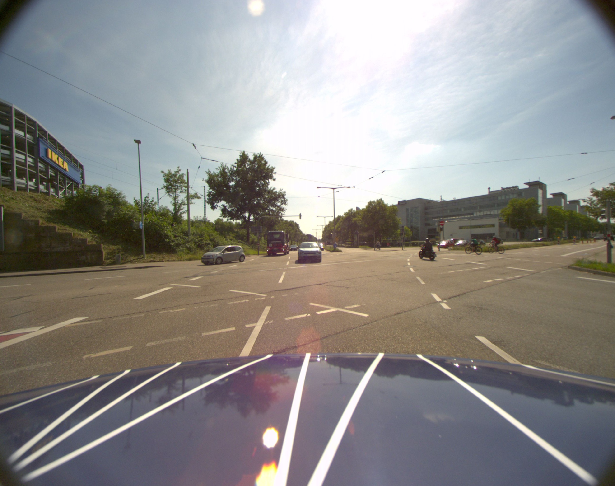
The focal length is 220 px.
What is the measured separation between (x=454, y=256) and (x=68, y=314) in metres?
22.9

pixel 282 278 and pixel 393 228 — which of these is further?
pixel 393 228

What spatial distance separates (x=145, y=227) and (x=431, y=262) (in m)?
24.5

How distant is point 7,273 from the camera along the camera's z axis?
13.8 m

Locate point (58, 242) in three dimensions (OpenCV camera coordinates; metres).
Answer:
(-17.57, -0.23, 15.14)

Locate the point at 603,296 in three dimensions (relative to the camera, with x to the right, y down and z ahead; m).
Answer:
(8.07, 1.38, 5.92)

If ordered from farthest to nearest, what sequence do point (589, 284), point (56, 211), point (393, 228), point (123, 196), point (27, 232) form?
point (393, 228) > point (123, 196) > point (56, 211) > point (27, 232) > point (589, 284)

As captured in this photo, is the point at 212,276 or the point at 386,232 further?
the point at 386,232

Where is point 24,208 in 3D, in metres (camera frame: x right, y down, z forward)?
(-20.28, -2.63, 15.42)

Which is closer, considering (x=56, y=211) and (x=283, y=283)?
(x=283, y=283)

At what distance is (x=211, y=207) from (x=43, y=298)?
39.0 metres

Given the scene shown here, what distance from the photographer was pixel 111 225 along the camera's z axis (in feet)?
63.0

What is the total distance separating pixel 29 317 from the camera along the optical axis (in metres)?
5.16

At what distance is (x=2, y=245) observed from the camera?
1360 cm

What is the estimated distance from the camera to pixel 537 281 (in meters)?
8.01

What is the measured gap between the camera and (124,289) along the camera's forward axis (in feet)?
26.8

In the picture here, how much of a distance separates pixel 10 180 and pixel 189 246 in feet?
160

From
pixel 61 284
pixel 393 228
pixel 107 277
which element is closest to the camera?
pixel 61 284

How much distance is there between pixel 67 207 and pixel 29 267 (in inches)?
241

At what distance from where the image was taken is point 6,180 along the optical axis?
131ft

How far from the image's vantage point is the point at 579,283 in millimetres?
7446

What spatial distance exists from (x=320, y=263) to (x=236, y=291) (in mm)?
9167

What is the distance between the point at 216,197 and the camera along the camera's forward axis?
4202cm
